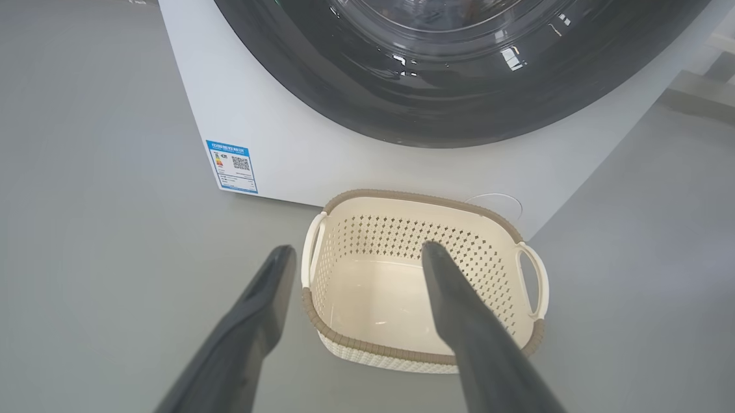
[request] Find a door and give the pixel. It may not be in the frame, in which case answer not visible.
[reply] <446, 99>
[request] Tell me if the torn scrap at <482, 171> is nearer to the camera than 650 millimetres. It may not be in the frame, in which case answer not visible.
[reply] not visible
[request] Could you check which is nearer to the camera, the point at <84, 11> or the point at <132, 156>?
[reply] Between the point at <84, 11> and the point at <132, 156>, the one that comes first in depth is the point at <132, 156>.
